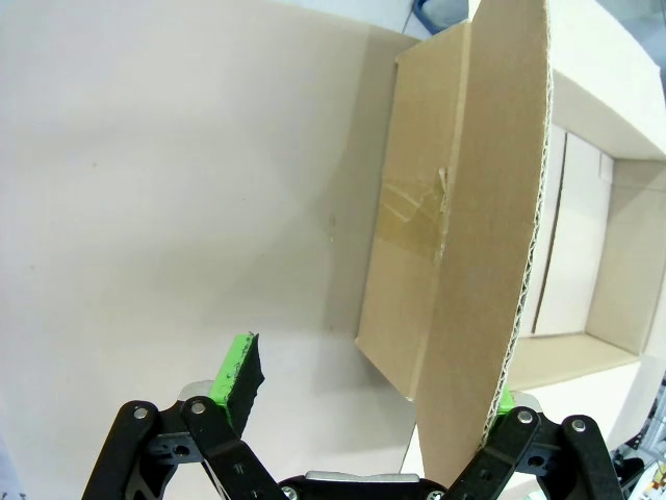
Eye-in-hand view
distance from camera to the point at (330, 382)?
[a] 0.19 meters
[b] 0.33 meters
b
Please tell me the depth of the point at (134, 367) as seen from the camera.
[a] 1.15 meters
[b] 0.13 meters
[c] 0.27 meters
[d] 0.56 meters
c
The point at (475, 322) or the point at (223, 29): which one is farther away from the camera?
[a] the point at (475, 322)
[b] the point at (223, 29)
b
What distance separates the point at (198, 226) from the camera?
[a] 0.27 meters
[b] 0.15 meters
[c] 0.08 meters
a
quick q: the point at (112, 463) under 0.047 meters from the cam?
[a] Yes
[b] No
b
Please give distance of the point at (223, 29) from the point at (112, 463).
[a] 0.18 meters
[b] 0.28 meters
b
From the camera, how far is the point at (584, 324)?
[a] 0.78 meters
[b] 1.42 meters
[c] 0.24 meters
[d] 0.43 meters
d
